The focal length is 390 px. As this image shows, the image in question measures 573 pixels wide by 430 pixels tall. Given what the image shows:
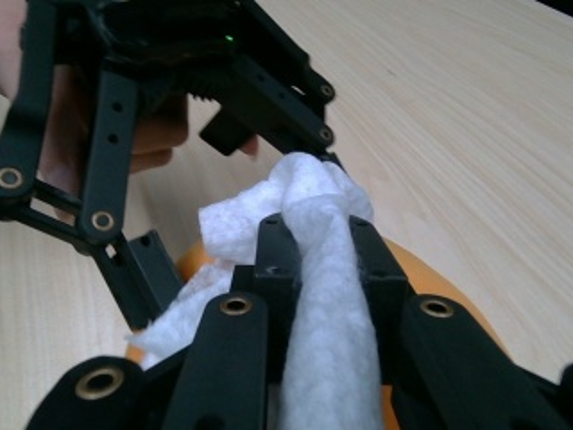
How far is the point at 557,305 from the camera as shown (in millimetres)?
213

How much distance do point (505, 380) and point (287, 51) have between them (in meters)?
0.137

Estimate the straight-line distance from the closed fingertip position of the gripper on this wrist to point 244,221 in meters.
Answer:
0.018

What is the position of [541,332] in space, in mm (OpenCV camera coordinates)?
(131, 60, 202)

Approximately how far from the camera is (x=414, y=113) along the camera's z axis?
0.322 meters

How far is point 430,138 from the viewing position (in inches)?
11.86

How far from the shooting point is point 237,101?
0.483 feet

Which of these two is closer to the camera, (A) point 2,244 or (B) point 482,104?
(A) point 2,244

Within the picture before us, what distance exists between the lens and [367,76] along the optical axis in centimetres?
35.7

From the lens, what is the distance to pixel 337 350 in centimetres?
6.4

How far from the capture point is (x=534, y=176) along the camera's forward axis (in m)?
0.278

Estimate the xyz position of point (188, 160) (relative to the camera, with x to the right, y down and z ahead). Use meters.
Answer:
(-0.071, -0.040, 0.281)

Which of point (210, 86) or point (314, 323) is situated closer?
point (314, 323)

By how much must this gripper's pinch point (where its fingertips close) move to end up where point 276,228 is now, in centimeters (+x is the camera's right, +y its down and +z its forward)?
(-0.7, -0.3, -1.8)

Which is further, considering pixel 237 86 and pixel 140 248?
pixel 237 86

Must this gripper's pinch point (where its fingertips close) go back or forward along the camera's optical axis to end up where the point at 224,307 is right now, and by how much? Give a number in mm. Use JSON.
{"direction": "back", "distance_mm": 43}

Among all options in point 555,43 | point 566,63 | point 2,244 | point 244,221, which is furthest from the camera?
point 555,43

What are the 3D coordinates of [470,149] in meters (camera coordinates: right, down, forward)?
(0.137, -0.049, 0.294)

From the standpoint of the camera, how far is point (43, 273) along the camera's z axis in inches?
8.48

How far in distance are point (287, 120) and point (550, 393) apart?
118 mm

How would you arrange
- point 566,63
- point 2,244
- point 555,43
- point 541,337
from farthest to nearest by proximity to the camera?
point 555,43
point 566,63
point 2,244
point 541,337

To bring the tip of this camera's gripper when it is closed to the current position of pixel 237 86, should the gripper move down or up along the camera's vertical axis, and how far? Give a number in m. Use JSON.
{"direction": "up", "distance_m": 0.054}

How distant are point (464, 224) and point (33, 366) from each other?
25.2cm

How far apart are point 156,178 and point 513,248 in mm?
233

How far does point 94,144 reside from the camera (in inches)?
4.16

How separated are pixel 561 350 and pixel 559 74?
0.287m

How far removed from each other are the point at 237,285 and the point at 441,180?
0.227 meters
